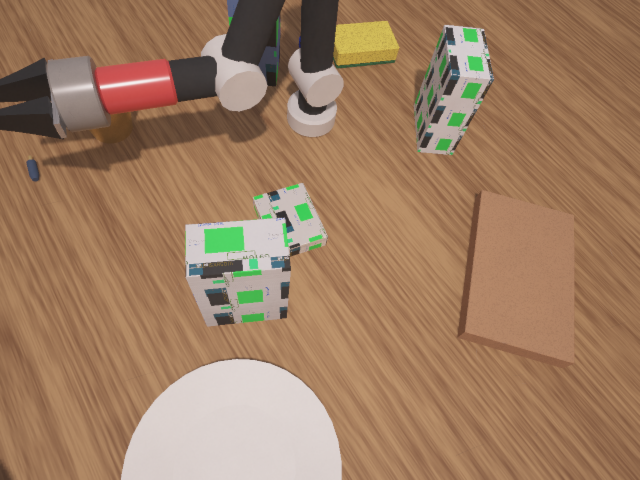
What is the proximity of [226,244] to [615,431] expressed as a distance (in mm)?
516

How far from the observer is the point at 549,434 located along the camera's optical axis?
54.2 centimetres

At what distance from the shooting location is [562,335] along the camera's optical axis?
1.877 feet

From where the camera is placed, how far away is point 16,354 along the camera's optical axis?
1.736 feet

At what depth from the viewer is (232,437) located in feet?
1.658

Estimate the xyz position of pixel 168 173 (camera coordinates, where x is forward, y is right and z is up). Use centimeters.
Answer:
(66.3, -22.1, 9.7)

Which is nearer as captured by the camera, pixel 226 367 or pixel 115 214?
pixel 226 367

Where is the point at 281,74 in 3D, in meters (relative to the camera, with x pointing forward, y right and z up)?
(0.777, -0.066, 0.283)

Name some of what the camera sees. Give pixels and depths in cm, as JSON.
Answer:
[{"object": "box", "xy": [296, 217], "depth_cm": 61.8}]

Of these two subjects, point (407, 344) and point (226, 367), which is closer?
point (226, 367)

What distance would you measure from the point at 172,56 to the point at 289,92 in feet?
0.693

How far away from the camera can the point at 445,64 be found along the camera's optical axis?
24.14 inches

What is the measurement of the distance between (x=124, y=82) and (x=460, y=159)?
1.633 ft

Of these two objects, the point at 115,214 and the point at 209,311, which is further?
the point at 115,214

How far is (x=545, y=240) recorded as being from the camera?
25.03 inches

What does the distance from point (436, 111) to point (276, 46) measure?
10.35 inches

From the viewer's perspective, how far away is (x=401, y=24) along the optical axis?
867 mm

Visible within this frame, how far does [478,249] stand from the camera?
2.031 ft
